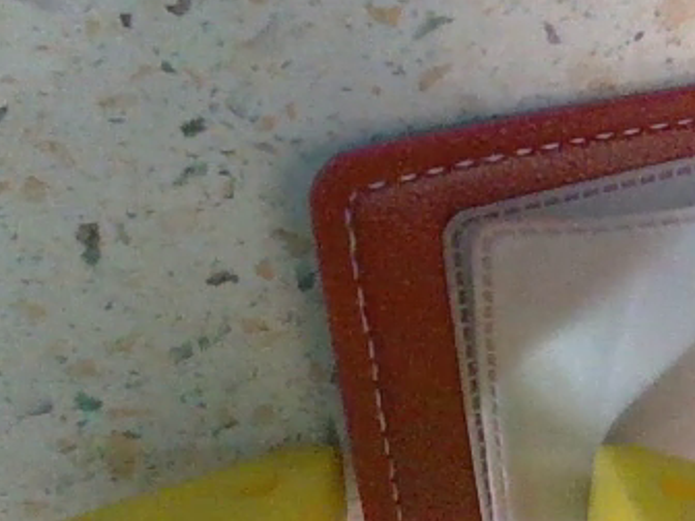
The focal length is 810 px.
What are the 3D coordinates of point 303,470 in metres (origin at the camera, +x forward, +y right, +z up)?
(0.084, -0.004, -0.021)

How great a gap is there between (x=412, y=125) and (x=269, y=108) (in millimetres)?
14

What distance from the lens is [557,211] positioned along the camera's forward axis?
81 millimetres

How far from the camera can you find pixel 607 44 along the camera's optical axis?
3.03 inches

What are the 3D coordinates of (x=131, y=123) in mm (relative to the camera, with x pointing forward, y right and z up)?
(76, -20, 13)

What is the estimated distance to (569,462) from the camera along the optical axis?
0.092 metres

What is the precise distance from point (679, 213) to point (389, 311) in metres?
0.032

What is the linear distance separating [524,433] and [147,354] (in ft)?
0.136

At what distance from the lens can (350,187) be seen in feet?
0.256

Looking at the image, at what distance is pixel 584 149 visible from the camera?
0.259ft

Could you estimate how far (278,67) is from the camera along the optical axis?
7.5cm

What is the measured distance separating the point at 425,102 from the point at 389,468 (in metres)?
0.041

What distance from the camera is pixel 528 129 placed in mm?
78

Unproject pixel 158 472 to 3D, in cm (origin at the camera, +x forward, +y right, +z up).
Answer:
(9.3, -2.0, -2.3)

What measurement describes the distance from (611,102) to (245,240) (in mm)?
39

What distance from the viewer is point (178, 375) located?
3.46 inches

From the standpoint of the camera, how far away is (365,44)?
0.075m
